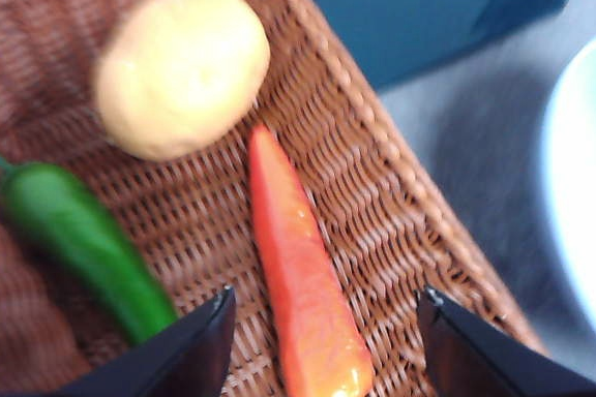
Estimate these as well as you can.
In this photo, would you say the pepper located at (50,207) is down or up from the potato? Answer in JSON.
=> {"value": "down"}
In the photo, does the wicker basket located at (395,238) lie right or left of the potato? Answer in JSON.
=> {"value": "right"}
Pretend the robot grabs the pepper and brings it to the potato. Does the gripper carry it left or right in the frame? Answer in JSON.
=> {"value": "right"}
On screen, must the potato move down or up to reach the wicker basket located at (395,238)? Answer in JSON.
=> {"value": "down"}
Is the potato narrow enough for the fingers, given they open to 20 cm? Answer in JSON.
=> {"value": true}
